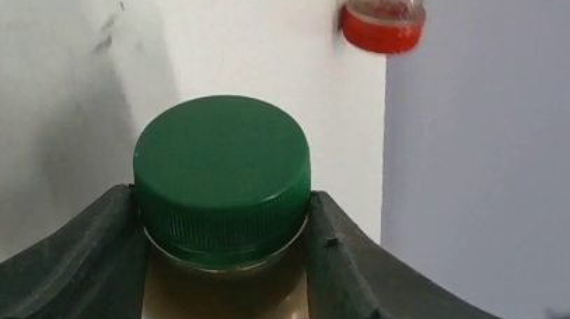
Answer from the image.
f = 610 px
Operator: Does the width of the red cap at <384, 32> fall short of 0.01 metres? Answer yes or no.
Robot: No
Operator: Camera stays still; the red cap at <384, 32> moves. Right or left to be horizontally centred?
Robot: Left
